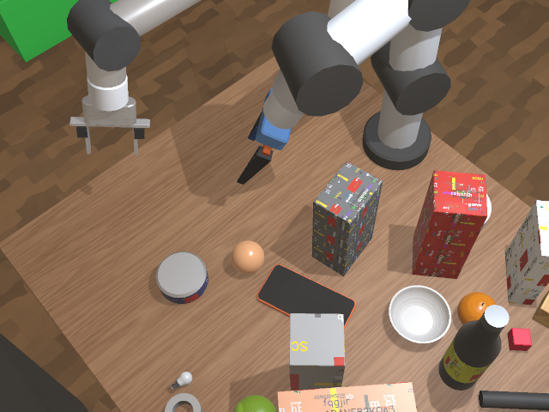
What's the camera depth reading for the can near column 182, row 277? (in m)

1.048 m

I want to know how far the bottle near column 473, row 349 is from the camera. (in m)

0.841 m

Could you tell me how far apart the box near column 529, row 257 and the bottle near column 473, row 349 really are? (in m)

0.194 m

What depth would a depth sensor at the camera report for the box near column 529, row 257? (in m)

0.946 m

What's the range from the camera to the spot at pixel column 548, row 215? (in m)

0.924 m

